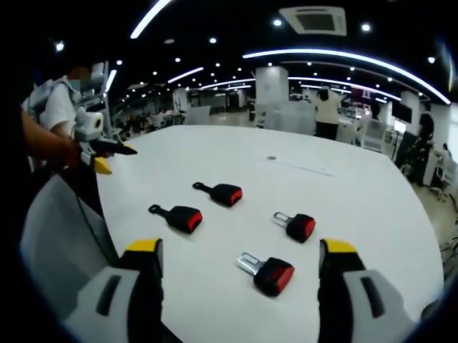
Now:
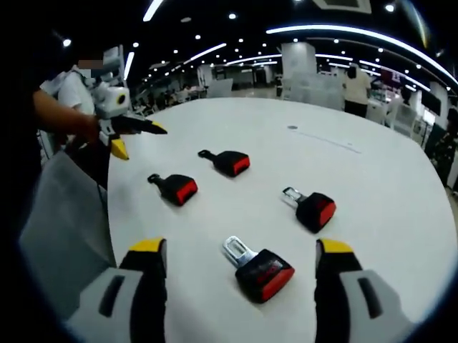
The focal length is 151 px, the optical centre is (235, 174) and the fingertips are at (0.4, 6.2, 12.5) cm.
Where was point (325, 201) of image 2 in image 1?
[307, 219]
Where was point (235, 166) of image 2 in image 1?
[231, 198]
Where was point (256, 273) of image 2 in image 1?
[269, 274]
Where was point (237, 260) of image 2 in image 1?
[251, 269]
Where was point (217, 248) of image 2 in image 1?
[231, 263]
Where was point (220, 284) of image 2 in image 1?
[239, 289]
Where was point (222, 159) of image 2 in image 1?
[218, 192]
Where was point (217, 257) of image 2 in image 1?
[233, 270]
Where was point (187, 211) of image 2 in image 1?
[197, 237]
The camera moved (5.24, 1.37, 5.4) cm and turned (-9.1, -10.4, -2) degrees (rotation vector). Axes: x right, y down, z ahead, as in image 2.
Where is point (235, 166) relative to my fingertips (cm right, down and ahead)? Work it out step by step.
Match in image 1: (231, 198)
Lens distortion: small
Corrected for the turn = (231, 198) rotated by (9.1, 10.4, 2) degrees = (258, 174)
Shift in x = 258 − 235 = 23 px
Pixels from centre = 258 − 235 = 23 px
Depth = (focal length × move right − pixels from centre × move ahead) / shift = (151 × 5.24 − 23 × 5.4) / 23 = (791.24 − 124.2) / 23 = 667.04 / 23 = 29.0 cm
Right of the camera = (x − centre x) × depth / focal length = (235 − 235) × 29.0 / 151 = 0.0 cm
Down from the camera = (y − centre y) × depth / focal length = (166 − 174) × 29.0 / 151 = -1.5 cm
Offset = (right, down, depth) − fingertips = (0.0, -1.5, 29.0) − (0.4, 6.2, 12.5) = (-0.4, -7.7, 16.5) cm
Between the fingers? no
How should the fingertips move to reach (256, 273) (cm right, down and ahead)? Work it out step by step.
Match in image 1: (269, 274)
Lens distortion: too large to triangulate
Depth by eye ≈ 12.0 cm
Right of the camera ≈ 2.0 cm
Down from the camera ≈ 9.4 cm
Offset = (right, down, depth) − fingertips = (2.0, 9.4, 12.0) − (0.4, 6.2, 12.5) = (1.6, 3.2, -0.5) cm
Between the fingers? no
